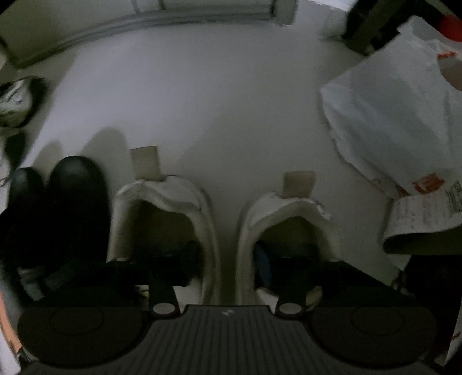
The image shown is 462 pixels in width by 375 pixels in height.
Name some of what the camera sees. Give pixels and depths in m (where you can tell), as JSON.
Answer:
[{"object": "white plastic bag", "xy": [398, 121], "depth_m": 0.143}, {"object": "black clogs", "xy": [67, 202]}]

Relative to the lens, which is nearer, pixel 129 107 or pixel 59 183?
pixel 59 183

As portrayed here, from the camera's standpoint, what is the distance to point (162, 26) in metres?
0.280

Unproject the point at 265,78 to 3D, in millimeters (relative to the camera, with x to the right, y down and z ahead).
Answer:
(51, -157, 252)

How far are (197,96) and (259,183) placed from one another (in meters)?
0.133

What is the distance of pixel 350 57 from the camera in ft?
0.858

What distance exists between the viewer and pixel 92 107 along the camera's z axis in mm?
254

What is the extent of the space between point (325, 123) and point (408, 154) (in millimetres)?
113

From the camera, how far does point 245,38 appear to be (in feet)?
0.877

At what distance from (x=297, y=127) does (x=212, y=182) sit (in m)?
0.120

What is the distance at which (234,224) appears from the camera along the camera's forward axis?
22.0cm

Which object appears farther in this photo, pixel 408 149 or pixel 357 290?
pixel 408 149

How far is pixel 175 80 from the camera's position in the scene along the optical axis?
0.255 meters

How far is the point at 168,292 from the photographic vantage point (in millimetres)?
67

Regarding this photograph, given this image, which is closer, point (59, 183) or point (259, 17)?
point (59, 183)

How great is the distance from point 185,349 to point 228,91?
10.51 inches

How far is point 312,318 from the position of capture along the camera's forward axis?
2.06 inches

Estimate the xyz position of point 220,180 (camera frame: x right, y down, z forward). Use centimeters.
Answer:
(-0.7, -1.8, 22.8)
